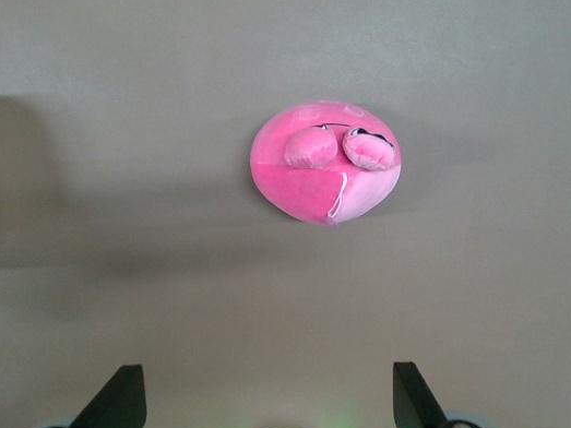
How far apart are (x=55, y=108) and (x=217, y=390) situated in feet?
1.65

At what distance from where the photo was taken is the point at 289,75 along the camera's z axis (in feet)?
1.91

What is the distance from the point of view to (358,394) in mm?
697

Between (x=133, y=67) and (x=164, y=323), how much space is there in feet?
1.28

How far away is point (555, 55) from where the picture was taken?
558mm

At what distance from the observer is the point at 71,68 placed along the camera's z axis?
1.940 ft

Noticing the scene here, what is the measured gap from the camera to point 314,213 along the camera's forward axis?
507 millimetres

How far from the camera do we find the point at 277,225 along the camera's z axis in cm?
63.3

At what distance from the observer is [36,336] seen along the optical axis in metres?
0.70

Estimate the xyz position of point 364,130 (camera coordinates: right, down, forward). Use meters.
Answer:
(0.083, -0.088, 0.444)

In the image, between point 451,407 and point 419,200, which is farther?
point 451,407

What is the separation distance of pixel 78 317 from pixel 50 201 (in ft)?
0.63

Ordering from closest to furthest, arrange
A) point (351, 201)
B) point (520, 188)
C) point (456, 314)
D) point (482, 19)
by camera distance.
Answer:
point (351, 201) → point (482, 19) → point (520, 188) → point (456, 314)

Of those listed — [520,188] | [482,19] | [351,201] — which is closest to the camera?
[351,201]

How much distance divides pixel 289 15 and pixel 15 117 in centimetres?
41.4

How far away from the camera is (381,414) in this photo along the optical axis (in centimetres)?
70.4

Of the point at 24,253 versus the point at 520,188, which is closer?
the point at 520,188

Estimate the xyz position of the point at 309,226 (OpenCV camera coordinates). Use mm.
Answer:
(36, 19, 631)

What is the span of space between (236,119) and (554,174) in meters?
0.46

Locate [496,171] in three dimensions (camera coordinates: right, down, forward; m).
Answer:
(0.304, -0.061, 0.599)

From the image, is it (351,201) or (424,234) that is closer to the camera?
(351,201)

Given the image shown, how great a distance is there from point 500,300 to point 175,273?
1.667 ft

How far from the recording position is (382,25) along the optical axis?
560 mm
